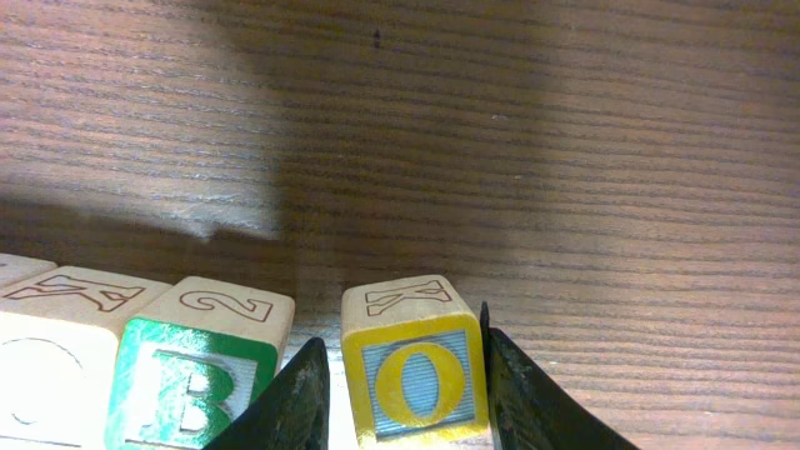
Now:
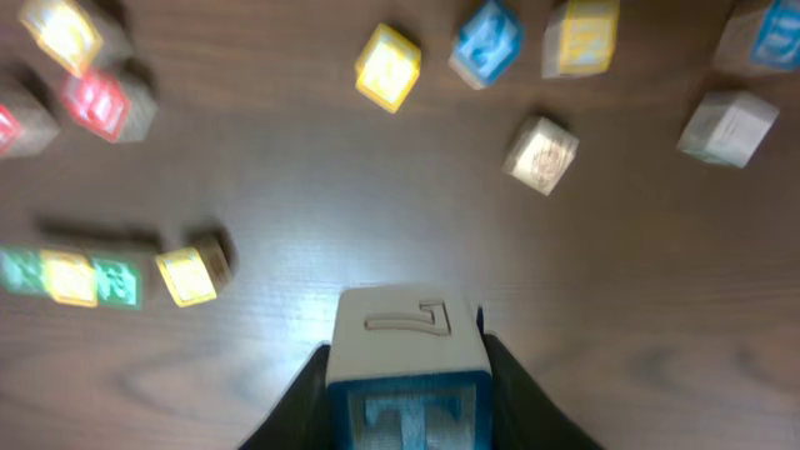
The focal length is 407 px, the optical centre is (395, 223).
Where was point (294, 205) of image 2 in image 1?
[652, 212]
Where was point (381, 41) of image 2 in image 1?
out of view
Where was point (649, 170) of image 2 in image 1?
out of view
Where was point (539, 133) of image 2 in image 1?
out of view
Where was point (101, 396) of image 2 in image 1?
out of view
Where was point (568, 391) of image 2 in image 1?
out of view
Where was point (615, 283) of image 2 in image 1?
out of view
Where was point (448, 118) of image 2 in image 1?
out of view
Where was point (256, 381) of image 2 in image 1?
out of view
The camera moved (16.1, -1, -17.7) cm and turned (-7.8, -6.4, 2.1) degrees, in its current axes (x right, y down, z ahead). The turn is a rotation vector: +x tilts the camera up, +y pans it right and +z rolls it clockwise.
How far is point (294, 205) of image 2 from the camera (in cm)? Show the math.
Same point in image 1: (652, 212)
Lens distortion: small
Corrected for the turn = (652, 212) rotated by (7.8, 6.4, -2.1) degrees = (724, 141)
Shift in x = 724 - 294 = 430 px
Pixels from centre = 724 - 395 = 329 px
Depth = (focal length × move right - pixels from centre × move ahead) / shift = (407 × 16.1 - 329 × (-17.7)) / 430 = (6552.7 - (-5823.3)) / 430 = 12376 / 430 = 28.8 cm
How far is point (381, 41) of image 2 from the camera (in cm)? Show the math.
Same point in image 1: out of view, so can't triangulate
Estimated depth ≈ 22.9 cm
